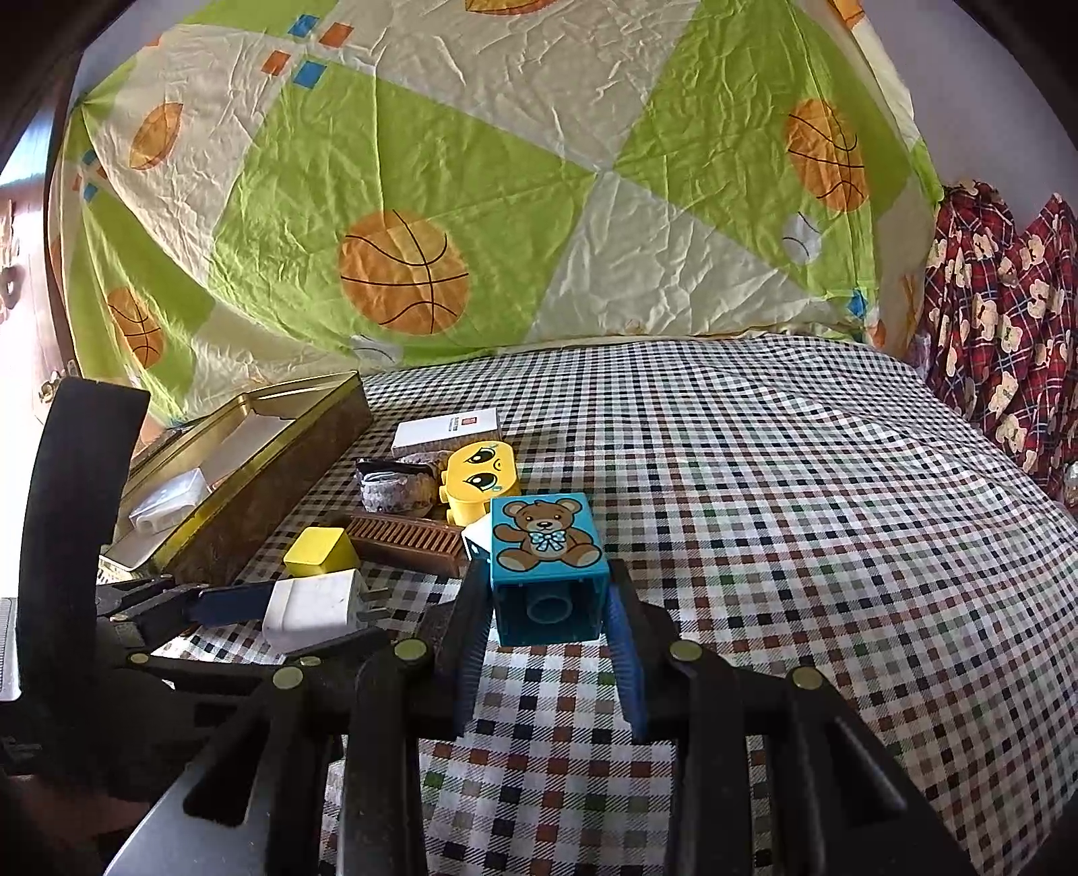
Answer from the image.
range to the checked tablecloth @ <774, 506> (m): 0.208
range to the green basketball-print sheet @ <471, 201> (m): 0.376
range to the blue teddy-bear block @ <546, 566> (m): 0.106
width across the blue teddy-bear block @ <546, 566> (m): 0.031
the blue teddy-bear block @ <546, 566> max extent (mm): 46
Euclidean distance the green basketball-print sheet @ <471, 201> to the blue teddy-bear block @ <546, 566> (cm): 41.7
